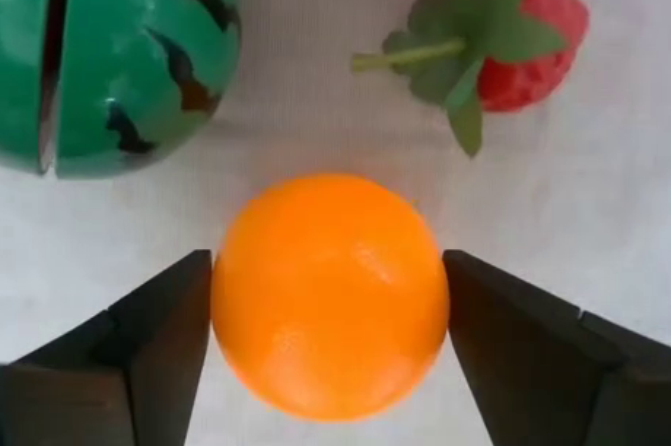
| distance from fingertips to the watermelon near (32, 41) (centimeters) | 7 |
